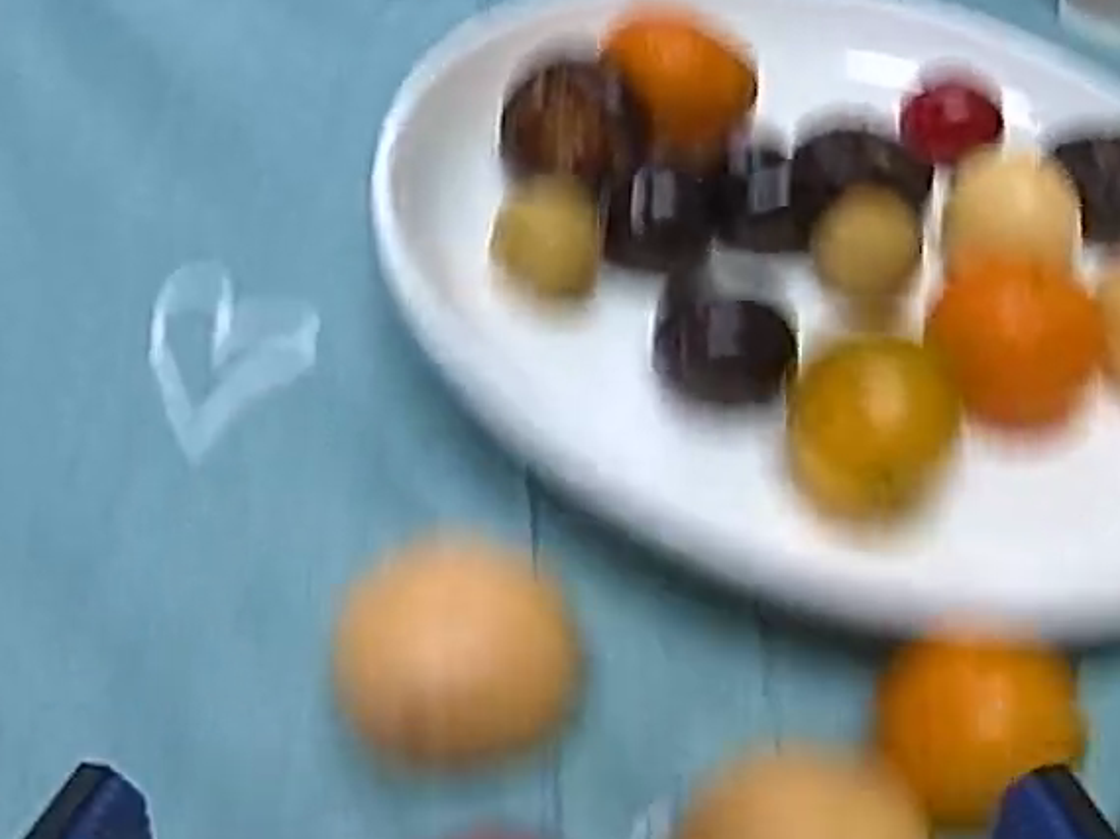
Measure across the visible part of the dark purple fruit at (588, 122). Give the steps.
Physical span: about 3.8 cm
Opposite edges: (501, 109), (645, 131)
Span in pixels = sqrt((645 - 501)^2 + (131 - 109)^2) = 146 px
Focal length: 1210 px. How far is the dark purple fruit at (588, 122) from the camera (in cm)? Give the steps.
Depth = focal length * physical span / span in pixels = 1210 * 3.8 / 146 = 31.5 cm
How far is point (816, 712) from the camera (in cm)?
22.8
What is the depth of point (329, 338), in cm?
28.6
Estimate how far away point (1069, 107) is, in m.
0.360
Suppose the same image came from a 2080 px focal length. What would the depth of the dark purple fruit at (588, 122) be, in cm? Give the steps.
Depth = focal length * physical span / span in pixels = 2080 * 3.8 / 146 = 54.1 cm
